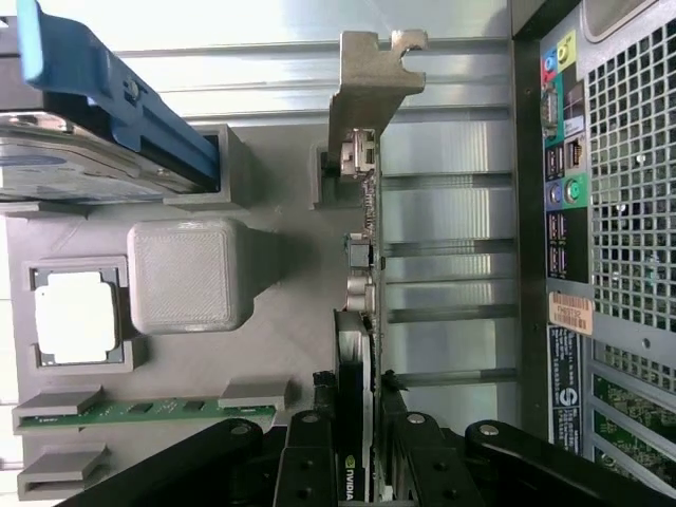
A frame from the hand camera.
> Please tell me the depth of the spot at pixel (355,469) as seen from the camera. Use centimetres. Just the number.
13.1
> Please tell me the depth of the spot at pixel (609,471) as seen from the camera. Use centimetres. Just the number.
8.2
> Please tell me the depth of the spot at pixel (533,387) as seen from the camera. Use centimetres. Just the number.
23.9
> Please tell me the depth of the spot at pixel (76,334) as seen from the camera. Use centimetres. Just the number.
22.4
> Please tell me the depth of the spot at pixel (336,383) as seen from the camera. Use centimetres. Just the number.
13.7
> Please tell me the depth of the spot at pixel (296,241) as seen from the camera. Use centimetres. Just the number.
24.5
